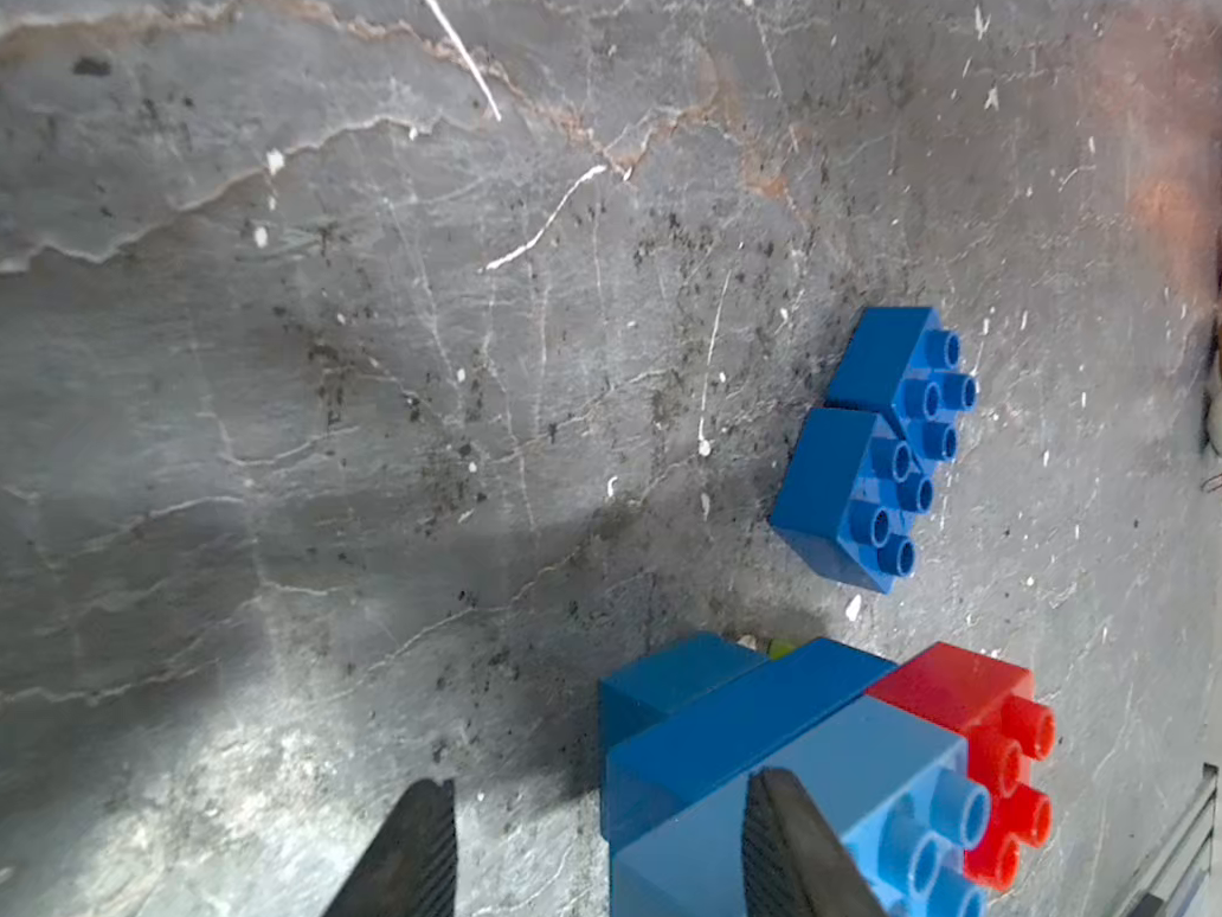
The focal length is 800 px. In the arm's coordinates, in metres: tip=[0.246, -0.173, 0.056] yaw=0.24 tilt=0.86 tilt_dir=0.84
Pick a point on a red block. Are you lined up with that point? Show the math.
Red block: at (953, 698)
Where the gripper would land, going straight down: (410, 715)
Offset right in the picture ≈ 0.083 m
Offset up in the picture ≈ -0.006 m (as if seen from straight overhead; perspective puts the point's pixel above the landing spot)
Picture right, in the arm's axes = (cos(yaw), sin(yaw)) = (cos(0.24), sin(0.24)) = (0.971, 0.238)
Picture up, in the arm's axes = (-sin(yaw), cos(yaw)) = (-0.238, 0.971)
Move = offset right * picture right + offset up * picture up = 0.083 * (0.971, 0.238) + (-0.006) * (-0.238, 0.971) = (0.082, 0.014) m
New position = tip + move = (0.246, -0.173) + (0.082, 0.014) = (0.328, -0.159) m
Distance to move = sqrt(0.082^2 + 0.014^2) = 0.083 m
Lined up (within 0.02 m)? 0.083 >= 0.02, so no
